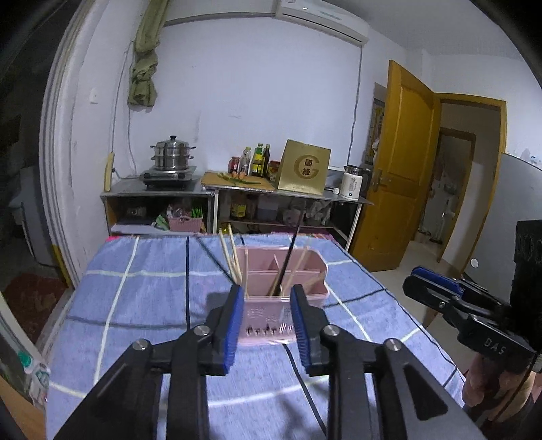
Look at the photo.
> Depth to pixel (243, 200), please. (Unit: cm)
154.3
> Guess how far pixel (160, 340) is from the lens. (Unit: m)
0.283
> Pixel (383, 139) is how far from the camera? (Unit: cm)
127.0
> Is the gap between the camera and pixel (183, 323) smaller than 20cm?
no
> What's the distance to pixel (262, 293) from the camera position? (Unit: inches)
12.8
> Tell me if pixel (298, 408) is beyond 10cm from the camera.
yes
